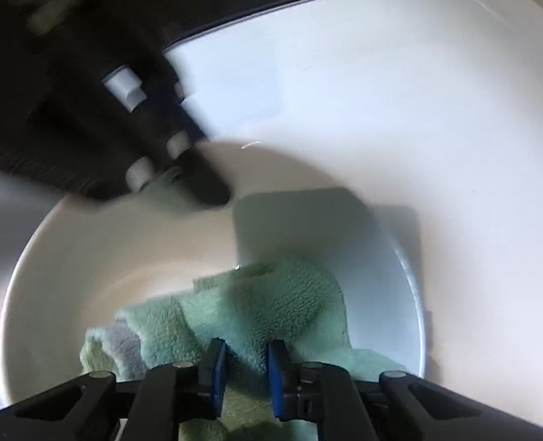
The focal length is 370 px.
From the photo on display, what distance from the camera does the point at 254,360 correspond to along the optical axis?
122mm

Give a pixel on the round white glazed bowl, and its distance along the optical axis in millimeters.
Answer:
(66,274), 194 millimeters

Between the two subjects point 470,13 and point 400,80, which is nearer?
point 400,80

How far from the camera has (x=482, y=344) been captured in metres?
0.232

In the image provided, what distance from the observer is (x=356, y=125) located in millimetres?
304

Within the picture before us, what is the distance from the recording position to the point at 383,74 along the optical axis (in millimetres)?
332

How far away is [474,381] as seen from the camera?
0.724ft

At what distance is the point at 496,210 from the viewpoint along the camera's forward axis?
277mm

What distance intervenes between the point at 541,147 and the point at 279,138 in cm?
27.0

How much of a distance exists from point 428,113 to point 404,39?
0.349ft

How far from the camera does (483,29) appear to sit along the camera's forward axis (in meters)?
0.380

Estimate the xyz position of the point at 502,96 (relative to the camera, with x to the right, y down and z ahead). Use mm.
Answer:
(246, -137, 334)

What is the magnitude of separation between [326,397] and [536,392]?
25.3 centimetres

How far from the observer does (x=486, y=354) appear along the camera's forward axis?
22.9 cm

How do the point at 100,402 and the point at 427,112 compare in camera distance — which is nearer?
the point at 100,402

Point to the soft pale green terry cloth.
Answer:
[265, 304]

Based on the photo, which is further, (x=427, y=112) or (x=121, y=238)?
(x=427, y=112)

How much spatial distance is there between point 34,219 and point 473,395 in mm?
356

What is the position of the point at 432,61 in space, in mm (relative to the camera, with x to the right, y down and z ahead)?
(169, -169, 346)
